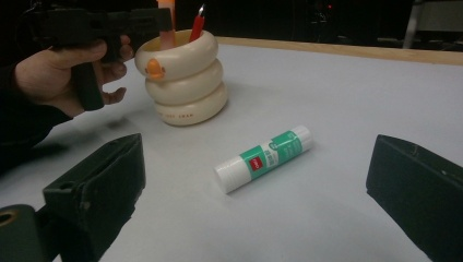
From this photo, how wide is the glue stick? Give it in millimeters. Tell me briefly.
25 mm wide.

How long is the glue stick? Give it in millimeters. Tell me briefly.
96 mm.

